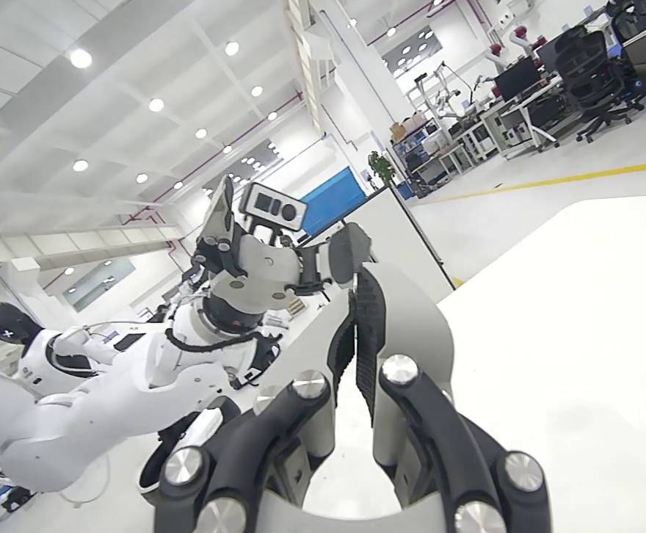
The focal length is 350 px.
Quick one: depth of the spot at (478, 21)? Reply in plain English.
The camera is 20.4 ft from the spot at (478, 21).

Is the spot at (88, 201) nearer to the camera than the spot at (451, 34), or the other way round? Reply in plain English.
Should be the spot at (88, 201).

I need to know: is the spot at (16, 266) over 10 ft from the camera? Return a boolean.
true

